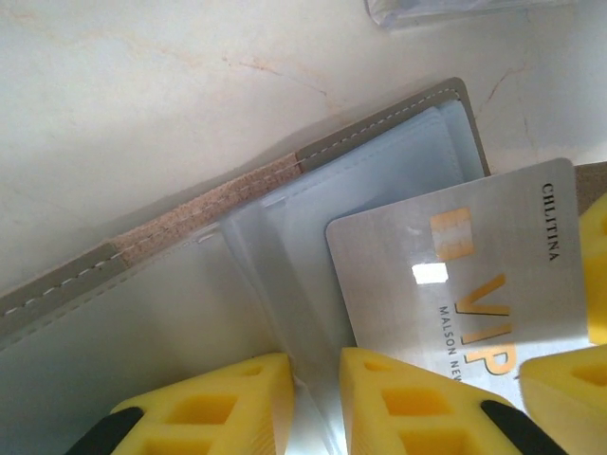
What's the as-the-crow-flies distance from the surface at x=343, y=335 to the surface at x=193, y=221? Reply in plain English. My estimate is 4.8 cm.
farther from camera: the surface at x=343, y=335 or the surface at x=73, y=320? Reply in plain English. That would be the surface at x=343, y=335.
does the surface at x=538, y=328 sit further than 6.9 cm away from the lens yep
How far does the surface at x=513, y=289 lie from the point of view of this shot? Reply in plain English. About 8.6 cm from the camera.
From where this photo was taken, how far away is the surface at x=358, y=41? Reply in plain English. 9.4 cm.
